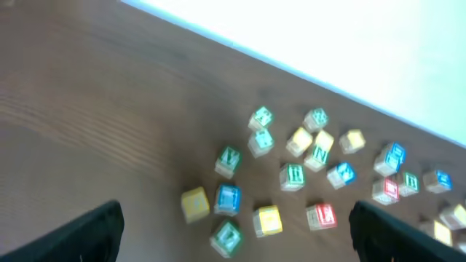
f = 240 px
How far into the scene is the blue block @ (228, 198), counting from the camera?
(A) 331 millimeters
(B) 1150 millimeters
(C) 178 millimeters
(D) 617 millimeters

A

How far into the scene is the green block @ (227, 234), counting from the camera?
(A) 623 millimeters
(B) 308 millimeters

B

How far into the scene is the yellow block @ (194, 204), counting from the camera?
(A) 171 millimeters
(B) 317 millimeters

B

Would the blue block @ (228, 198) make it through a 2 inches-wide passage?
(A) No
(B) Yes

B

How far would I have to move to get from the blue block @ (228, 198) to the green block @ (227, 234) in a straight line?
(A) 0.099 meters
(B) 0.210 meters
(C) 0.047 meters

C

